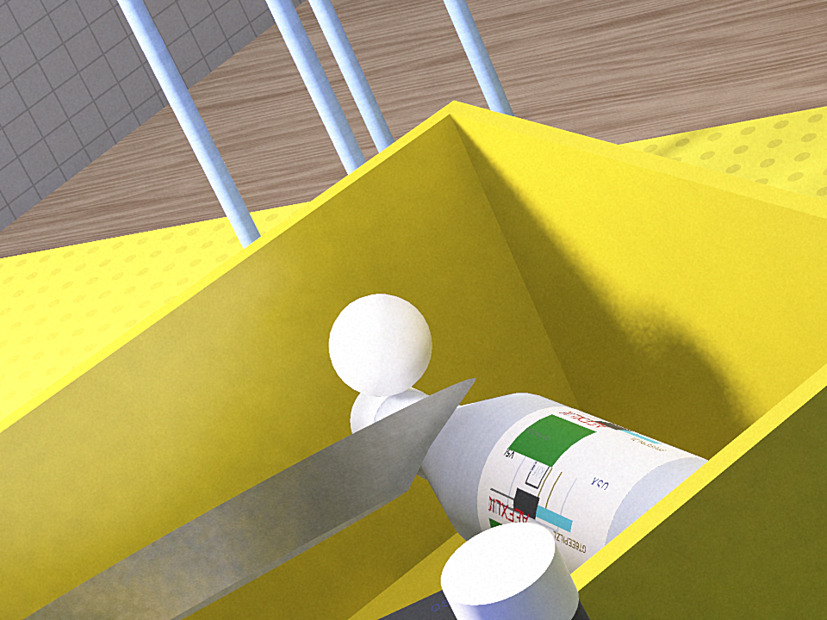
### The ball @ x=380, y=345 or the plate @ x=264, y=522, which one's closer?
plate

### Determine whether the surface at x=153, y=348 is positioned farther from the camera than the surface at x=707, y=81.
No.

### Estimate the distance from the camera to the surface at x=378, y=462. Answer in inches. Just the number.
29.2

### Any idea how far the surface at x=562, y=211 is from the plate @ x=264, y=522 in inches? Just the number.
9.5

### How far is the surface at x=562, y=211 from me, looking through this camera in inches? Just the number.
35.7

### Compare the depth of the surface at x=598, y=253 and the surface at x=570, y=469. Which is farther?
surface at x=598, y=253

